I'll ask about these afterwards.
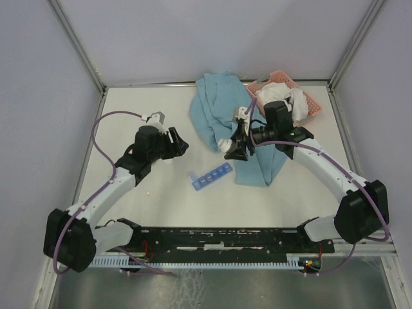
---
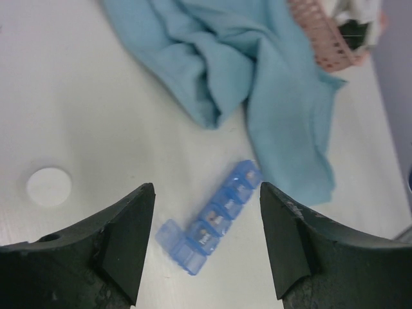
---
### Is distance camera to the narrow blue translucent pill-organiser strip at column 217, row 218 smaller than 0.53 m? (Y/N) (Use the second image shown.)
Y

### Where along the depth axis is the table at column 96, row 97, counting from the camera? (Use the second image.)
Depth: 0.293 m.

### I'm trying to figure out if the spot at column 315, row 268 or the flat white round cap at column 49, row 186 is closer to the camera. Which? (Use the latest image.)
The spot at column 315, row 268 is closest.

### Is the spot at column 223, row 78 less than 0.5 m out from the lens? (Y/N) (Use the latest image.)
Y

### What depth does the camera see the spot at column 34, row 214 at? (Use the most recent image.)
The camera is 0.246 m from the spot at column 34, row 214.

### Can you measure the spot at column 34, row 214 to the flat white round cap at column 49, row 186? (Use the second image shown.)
They're about 0.029 m apart.

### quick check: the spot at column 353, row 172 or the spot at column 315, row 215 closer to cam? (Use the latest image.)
The spot at column 315, row 215, I think.

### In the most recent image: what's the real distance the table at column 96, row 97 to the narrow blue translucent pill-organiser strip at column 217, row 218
Roughly 0.212 m in a straight line.

